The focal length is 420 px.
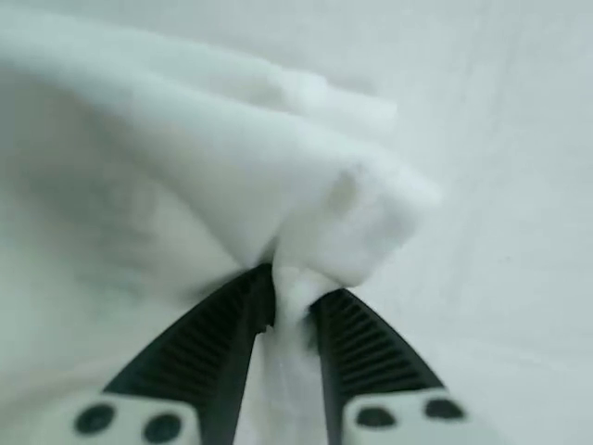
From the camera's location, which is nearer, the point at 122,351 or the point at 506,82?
the point at 506,82

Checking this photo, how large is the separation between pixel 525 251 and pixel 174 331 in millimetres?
97

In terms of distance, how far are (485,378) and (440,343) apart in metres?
0.019

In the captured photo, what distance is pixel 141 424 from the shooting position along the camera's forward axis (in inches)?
2.84

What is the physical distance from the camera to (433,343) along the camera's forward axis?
13.0 centimetres

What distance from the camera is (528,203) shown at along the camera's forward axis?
0.113m

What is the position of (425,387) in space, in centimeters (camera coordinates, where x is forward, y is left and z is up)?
(8.5, -2.4, -3.3)

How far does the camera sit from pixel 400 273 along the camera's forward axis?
0.408 ft

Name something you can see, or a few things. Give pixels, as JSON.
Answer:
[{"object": "white shirt", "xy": [186, 185]}]

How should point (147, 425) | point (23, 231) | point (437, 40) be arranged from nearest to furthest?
1. point (147, 425)
2. point (437, 40)
3. point (23, 231)

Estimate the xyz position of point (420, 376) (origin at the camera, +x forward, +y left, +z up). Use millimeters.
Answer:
(87, -24, -32)

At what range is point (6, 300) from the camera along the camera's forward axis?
127mm

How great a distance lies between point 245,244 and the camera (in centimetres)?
12.9

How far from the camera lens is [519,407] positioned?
5.31 inches

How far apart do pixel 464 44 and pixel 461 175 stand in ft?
0.106

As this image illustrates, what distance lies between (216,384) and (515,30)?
105mm

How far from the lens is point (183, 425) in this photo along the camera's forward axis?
2.87 inches

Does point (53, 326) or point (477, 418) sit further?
point (53, 326)
